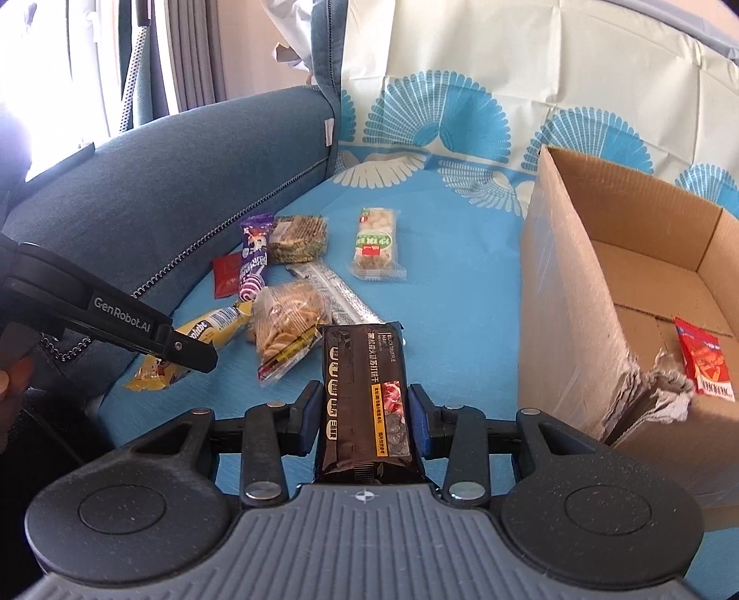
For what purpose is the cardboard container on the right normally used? It is normally used for storing or transporting goods.
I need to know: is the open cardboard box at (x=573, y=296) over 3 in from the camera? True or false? True.
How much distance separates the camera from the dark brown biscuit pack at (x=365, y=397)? 5.0 in.
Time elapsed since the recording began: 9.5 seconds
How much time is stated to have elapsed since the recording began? 9.5 seconds
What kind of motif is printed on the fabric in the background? Fan or shell shapes
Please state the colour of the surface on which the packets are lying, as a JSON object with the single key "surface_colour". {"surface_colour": "blue"}
